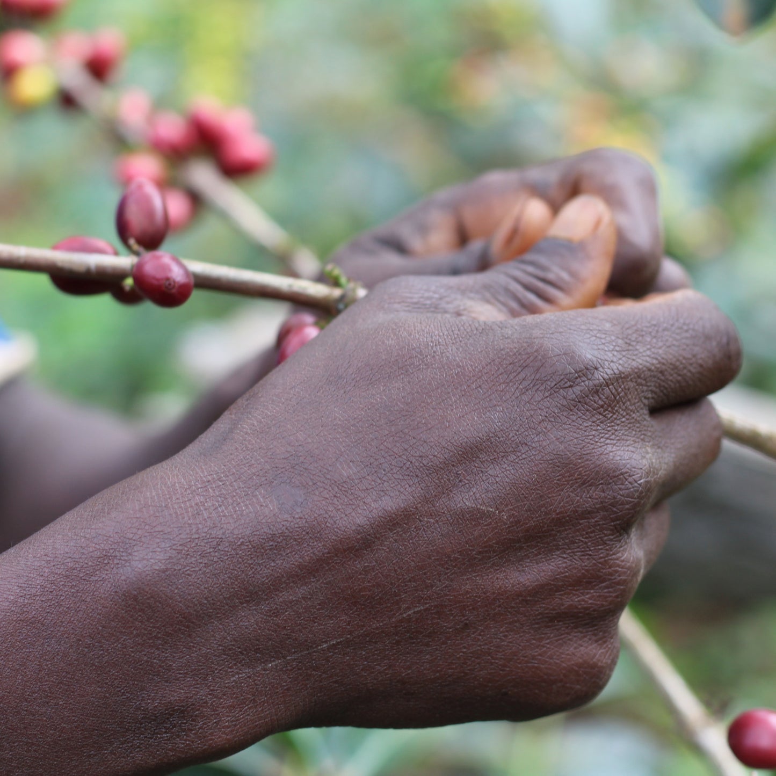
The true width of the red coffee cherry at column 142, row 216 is 1.0 cm.
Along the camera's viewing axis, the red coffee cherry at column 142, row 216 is 23.6 cm out.
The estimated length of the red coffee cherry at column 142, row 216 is 1.4 cm.
